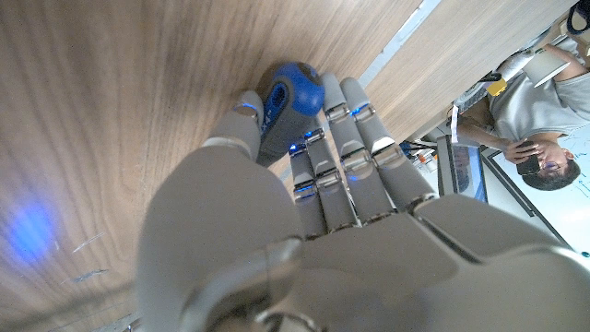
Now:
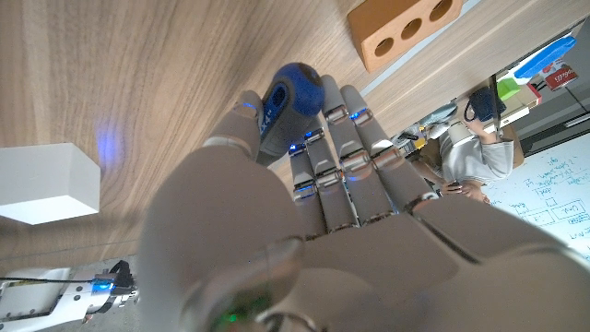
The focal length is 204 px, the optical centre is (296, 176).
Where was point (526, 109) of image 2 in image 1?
out of view
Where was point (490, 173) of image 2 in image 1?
[575, 118]
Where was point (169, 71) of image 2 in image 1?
out of view
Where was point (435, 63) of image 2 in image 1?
out of view
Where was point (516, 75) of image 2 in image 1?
out of view
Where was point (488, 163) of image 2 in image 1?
[569, 105]
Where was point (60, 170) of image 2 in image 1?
out of view
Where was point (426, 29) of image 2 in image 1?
out of view
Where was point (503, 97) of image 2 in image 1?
out of view
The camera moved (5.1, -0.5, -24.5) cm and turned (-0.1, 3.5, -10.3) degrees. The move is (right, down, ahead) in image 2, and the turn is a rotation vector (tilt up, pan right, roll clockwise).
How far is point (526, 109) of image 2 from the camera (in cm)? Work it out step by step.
In image 1: out of view, so can't triangulate
Estimated depth ≈ 81.1 cm
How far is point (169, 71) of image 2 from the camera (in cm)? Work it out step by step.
In image 1: out of view, so can't triangulate
Estimated depth ≈ 21.1 cm
